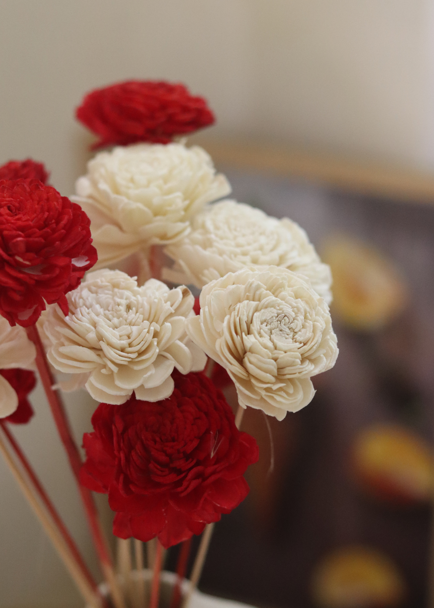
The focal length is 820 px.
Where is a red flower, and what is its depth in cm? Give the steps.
Location: (168, 460)
Edges: (95, 491), (245, 433)
Size in the image = sqrt((245 - 95)^2 + (491 - 433)^2) = 161 px
Physical size: about 5.5 cm
Distance from the camera = focal length * physical size / size in the image = 820 * 5.5 / 161 = 28.0 cm
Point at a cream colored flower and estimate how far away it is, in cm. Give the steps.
Location: (243, 247)
Edges: (165, 247), (316, 252)
Size in the image = sqrt((316 - 165)^2 + (252 - 247)^2) = 151 px
Physical size: about 5.8 cm
Distance from the camera = focal length * physical size / size in the image = 820 * 5.8 / 151 = 31.5 cm
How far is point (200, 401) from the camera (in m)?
0.284
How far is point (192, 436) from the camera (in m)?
0.279
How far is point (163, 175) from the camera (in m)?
0.319
